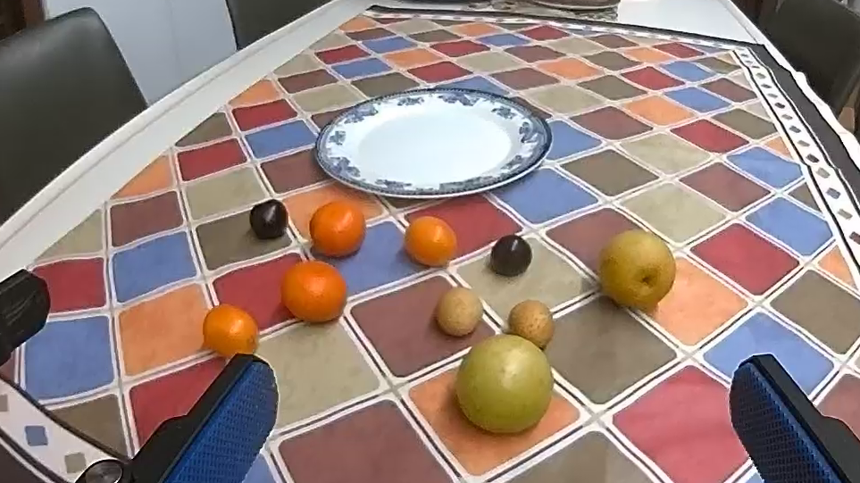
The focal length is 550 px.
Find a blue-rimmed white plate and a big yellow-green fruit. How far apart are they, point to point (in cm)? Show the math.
Blue-rimmed white plate: at (438, 141), depth ≈ 51.6 cm
Big yellow-green fruit: at (503, 379), depth ≈ 24.6 cm
Offset in the image plane ≈ 14.9 cm
Depth offset = 51.6 - 24.6 = 27.0 cm
Distance = sqrt(offset in the image plane^2 + depth offset^2) = sqrt(14.9^2 + 27.0^2) = 30.8 cm
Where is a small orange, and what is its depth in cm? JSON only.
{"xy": [314, 290], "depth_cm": 30.3}
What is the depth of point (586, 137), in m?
0.54
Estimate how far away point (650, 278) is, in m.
0.32
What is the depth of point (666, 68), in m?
0.74
